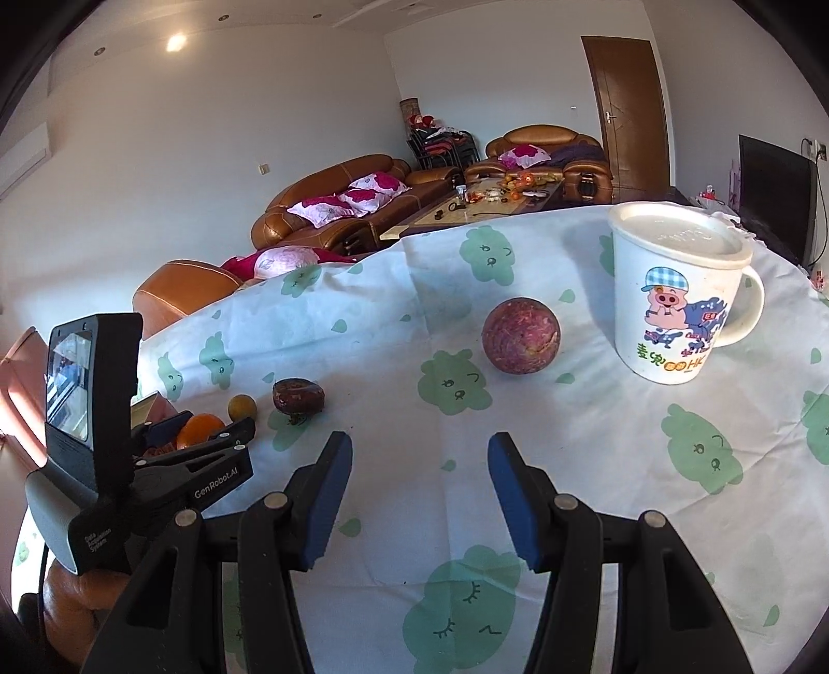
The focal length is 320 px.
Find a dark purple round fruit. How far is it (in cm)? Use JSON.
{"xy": [522, 333], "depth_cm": 18.1}
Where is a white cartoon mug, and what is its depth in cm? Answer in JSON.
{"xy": [683, 267], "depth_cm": 11.2}
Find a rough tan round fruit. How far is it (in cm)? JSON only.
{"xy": [243, 406], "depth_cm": 23.3}
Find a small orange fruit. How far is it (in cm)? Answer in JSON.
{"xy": [197, 431], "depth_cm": 19.4}
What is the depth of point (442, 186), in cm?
290.8
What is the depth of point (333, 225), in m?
2.042
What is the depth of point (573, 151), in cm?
250.3
